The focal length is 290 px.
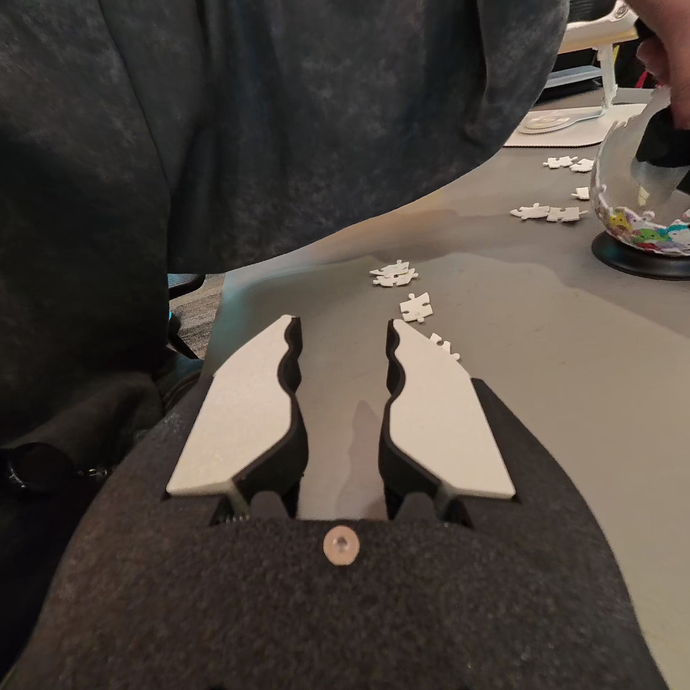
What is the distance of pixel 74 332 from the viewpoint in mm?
199

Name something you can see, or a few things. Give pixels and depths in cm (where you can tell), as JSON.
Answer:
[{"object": "shell", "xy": [634, 231], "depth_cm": 20.4}, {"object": "white mat", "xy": [561, 135], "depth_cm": 44.7}, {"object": "grey table", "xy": [485, 373]}, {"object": "black round stand", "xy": [634, 265], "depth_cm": 22.5}]

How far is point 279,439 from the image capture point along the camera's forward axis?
0.234 ft

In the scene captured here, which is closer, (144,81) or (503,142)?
(144,81)

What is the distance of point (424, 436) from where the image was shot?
73 mm

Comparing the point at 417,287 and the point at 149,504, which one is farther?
the point at 417,287

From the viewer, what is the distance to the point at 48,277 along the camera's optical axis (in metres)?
0.181

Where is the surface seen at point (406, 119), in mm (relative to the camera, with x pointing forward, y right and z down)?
(216, 46, -168)

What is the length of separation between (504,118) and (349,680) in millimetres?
289

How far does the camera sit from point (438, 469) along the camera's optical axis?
6.6cm

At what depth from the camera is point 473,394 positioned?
8.6 centimetres

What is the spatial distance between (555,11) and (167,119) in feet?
0.768

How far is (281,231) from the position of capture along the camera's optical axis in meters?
0.258

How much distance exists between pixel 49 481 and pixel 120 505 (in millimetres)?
182

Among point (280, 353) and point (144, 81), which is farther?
point (144, 81)

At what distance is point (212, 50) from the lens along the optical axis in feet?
0.546

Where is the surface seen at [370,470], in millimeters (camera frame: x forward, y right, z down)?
(177, 16, 77)

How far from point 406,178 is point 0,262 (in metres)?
0.278
